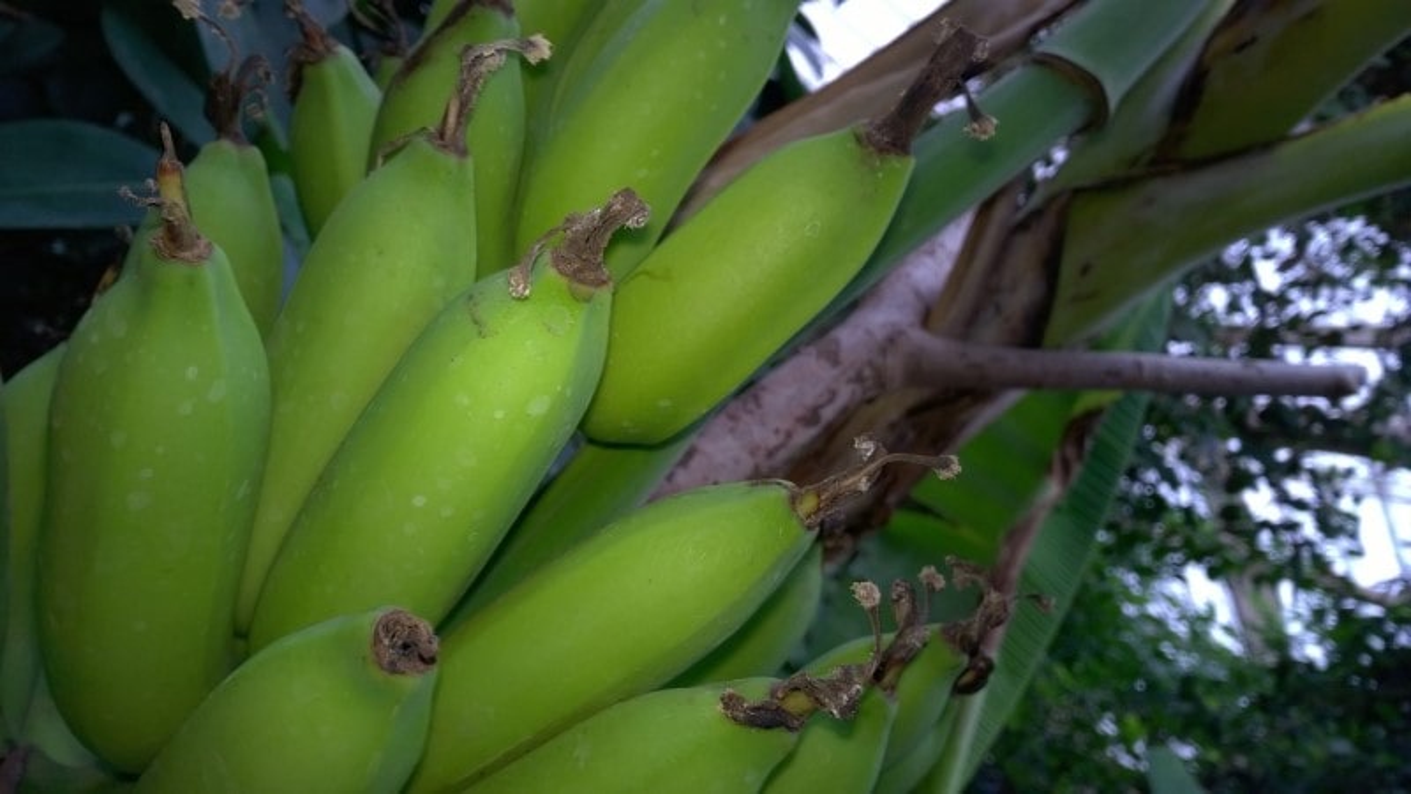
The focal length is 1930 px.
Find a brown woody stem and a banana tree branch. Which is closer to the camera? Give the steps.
Brown woody stem: pixel (582, 244), depth ~ 42.0 cm
Banana tree branch: pixel (1108, 371), depth ~ 62.6 cm
Depths: 42.0 < 62.6
Closer: brown woody stem
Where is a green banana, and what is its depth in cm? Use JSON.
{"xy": [149, 487], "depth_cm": 40.2}
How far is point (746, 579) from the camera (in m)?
0.435
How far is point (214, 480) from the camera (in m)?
0.410
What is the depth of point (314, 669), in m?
0.389
